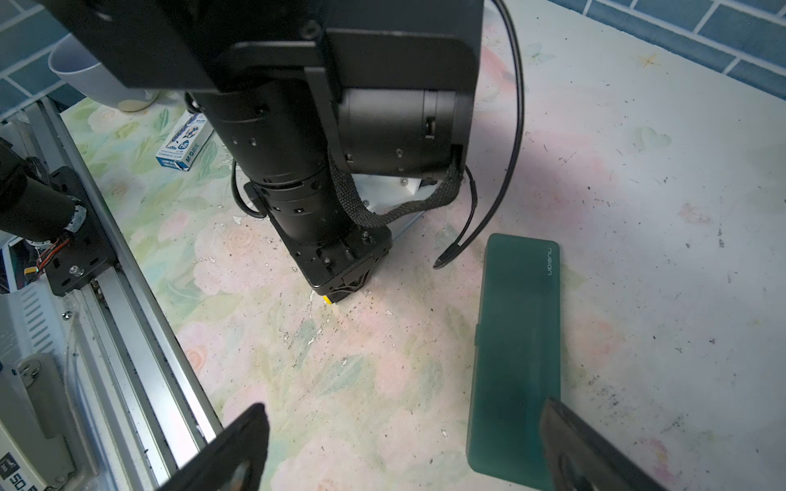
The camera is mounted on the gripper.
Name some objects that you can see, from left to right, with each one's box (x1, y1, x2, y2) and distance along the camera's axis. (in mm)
blue and white box: [156, 111, 213, 171]; 403 mm
green pencil case: [466, 234, 560, 490]; 234 mm

